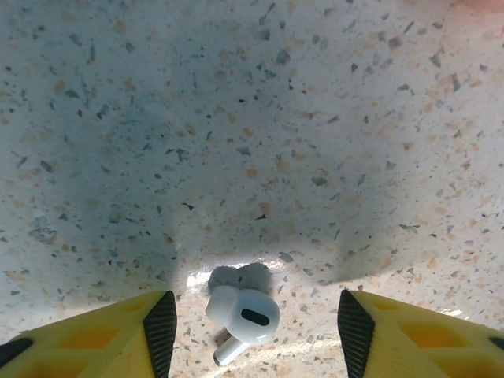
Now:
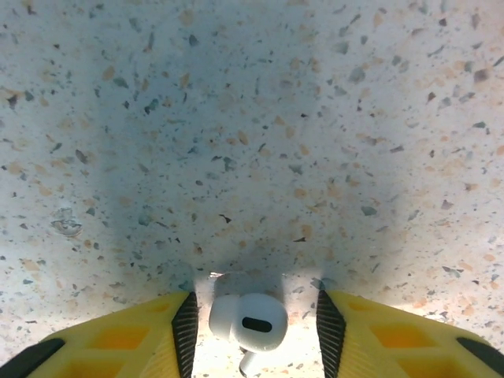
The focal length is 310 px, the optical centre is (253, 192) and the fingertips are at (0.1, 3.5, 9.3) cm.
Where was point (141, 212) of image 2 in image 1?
[110, 211]
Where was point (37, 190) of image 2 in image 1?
[11, 204]
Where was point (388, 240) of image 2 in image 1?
[343, 206]
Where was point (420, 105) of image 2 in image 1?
[345, 77]
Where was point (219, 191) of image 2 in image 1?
[177, 181]
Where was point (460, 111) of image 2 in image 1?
[383, 77]
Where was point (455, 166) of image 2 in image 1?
[390, 128]
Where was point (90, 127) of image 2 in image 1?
[50, 138]
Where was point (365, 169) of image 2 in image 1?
[308, 142]
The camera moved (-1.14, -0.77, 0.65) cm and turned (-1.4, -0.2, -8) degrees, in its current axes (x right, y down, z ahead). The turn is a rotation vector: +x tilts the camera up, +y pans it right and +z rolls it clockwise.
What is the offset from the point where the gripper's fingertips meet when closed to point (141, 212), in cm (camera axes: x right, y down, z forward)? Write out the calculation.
In image 1: (110, 211)
Lens distortion: small
Corrected for the turn = (110, 211) rotated by (1.4, 0.2, 8) degrees = (111, 183)
Parallax in x = 111 - 141 = -30 px
Pixels from centre = 111 - 253 = -142 px
Depth = (focal length × move right - pixels from centre × move ahead) / parallax = (310 × (-1.14) - (-142) × 0.65) / (-30) = (-353.4 - (-92.3)) / (-30) = -261.1 / (-30) = 8.7 cm
Right of the camera = (x - centre x) × depth / focal length = (141 - 253) × 8.7 / 310 = -3.1 cm
Down from the camera = (y - centre y) × depth / focal length = (212 - 192) × 8.7 / 310 = 0.6 cm
Offset = (right, down, depth) - fingertips = (-3.1, 0.6, 8.7) - (0.1, 3.5, 9.3) = (-3.2, -2.9, -0.6) cm
Would the fingertips close on that exact spot? no
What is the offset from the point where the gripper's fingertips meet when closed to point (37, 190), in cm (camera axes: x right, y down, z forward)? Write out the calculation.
In image 1: (11, 204)
Lens distortion: small
Corrected for the turn = (11, 204) rotated by (1.4, 0.2, 8) degrees = (14, 163)
Parallax in y = 163 - 190 = -27 px
Pixels from centre = 163 - 192 = -29 px
Depth = (focal length × move down - pixels from centre × move ahead) / parallax = (310 × (-0.77) - (-29) × 0.65) / (-27) = (-238.7 - (-18.85)) / (-27) = -219.85 / (-27) = 8.1 cm
Right of the camera = (x - centre x) × depth / focal length = (37 - 253) × 8.1 / 310 = -5.6 cm
Down from the camera = (y - centre y) × depth / focal length = (190 - 192) × 8.1 / 310 = -0.1 cm
Offset = (right, down, depth) - fingertips = (-5.6, -0.1, 8.1) - (0.1, 3.5, 9.3) = (-5.7, -3.6, -1.2) cm
Would the fingertips close on that exact spot? no
